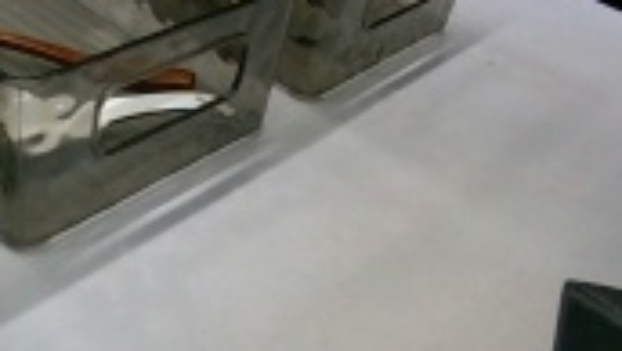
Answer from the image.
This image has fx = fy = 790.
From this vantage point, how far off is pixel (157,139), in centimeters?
Close to 32cm.
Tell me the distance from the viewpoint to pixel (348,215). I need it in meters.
0.35m, roughly.
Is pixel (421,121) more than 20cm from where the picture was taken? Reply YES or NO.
YES.
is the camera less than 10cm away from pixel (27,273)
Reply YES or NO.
NO.
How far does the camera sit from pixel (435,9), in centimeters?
Its depth is about 49cm.
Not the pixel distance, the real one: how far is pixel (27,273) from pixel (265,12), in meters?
Approximately 0.14m.
